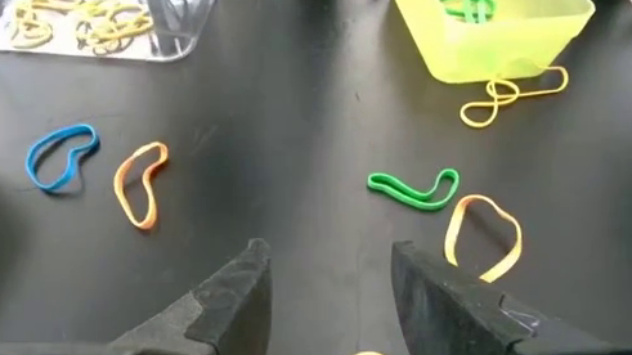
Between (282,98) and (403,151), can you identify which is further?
(282,98)

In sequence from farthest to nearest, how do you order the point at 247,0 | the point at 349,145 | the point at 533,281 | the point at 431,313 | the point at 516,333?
1. the point at 247,0
2. the point at 349,145
3. the point at 533,281
4. the point at 431,313
5. the point at 516,333

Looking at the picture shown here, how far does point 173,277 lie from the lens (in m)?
0.27

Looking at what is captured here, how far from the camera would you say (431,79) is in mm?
390

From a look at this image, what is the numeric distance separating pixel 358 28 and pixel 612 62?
0.25 meters

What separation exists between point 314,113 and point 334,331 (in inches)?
7.21

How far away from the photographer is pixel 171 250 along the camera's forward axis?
277 mm

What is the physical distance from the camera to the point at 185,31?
1.268 feet

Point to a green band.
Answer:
(409, 193)

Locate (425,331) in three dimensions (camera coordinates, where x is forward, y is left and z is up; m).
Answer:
(0.085, -0.022, -0.031)

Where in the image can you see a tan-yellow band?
(484, 233)

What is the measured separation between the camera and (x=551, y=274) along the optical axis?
0.906ft

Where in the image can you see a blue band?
[62, 158]

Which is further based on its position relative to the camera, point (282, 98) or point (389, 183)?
point (282, 98)

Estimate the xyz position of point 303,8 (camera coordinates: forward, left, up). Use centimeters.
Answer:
(45.5, 1.5, 18.4)

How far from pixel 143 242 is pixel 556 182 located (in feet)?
1.00

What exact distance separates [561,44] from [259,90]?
10.33 inches

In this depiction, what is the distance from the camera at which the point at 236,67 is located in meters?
0.39

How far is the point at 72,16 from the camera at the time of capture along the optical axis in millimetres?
365

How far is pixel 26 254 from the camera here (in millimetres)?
270

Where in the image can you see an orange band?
[140,184]
